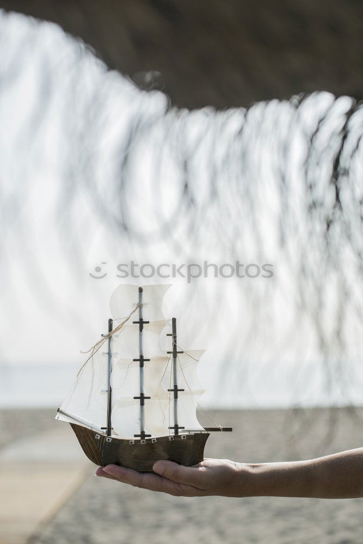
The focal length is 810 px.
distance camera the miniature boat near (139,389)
Depth: 101.1 centimeters.
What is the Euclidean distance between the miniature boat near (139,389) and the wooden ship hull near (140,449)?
Close to 11.5 centimeters.
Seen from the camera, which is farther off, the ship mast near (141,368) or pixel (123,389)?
Pixel (123,389).
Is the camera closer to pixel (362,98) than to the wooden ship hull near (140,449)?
yep
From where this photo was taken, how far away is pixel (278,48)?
63.6 centimeters, roughly.
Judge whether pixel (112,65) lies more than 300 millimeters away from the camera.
yep
